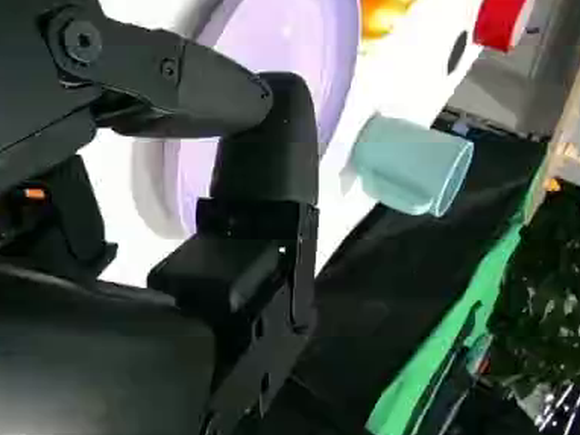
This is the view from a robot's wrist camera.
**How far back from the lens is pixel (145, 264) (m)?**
0.363

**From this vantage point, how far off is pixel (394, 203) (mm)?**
589

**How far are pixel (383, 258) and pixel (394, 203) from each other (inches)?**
21.4

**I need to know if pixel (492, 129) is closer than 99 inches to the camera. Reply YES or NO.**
YES

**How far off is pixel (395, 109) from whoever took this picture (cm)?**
65.9

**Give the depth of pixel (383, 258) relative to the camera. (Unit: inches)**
44.1

